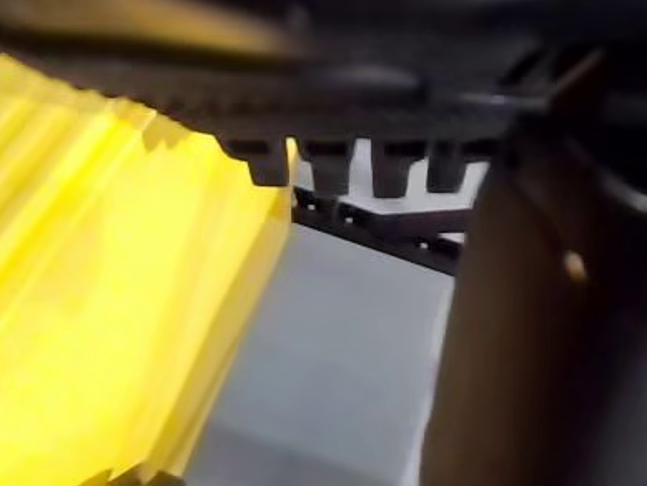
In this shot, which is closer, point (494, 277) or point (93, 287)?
point (494, 277)

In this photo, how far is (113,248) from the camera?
20.9 cm

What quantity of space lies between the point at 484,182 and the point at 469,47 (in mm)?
21

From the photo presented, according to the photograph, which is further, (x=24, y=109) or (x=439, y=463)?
(x=24, y=109)

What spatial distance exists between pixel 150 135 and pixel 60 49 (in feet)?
0.517

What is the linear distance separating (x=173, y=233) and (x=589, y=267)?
0.833ft

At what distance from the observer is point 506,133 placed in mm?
62

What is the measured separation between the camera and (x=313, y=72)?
2.10 inches

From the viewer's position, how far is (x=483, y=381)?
0.063 m

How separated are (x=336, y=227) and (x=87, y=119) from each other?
0.532m

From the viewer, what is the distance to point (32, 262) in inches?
6.31

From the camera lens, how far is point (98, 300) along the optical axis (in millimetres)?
213

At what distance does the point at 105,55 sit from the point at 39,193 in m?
0.126

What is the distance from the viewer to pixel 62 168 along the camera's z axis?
16.7cm

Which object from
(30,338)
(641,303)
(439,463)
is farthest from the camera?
(30,338)

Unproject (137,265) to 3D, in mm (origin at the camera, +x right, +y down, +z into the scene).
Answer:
(-86, 11, 239)

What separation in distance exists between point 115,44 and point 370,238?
0.643m

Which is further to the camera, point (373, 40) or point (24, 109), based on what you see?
point (24, 109)

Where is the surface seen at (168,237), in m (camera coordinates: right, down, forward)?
(-0.081, -0.003, 0.272)

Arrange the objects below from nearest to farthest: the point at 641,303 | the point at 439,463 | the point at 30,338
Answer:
1. the point at 641,303
2. the point at 439,463
3. the point at 30,338

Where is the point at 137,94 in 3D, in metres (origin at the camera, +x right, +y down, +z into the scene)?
(-0.021, -0.017, 0.059)

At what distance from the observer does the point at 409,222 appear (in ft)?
2.146

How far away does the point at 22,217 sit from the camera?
0.158m
